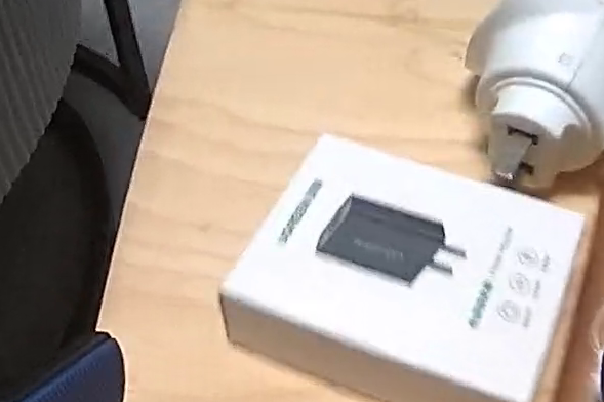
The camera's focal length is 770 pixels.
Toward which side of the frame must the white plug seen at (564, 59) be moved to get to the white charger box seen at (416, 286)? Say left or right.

Left

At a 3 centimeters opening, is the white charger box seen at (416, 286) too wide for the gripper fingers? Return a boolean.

True

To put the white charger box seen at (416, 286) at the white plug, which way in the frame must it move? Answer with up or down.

Up

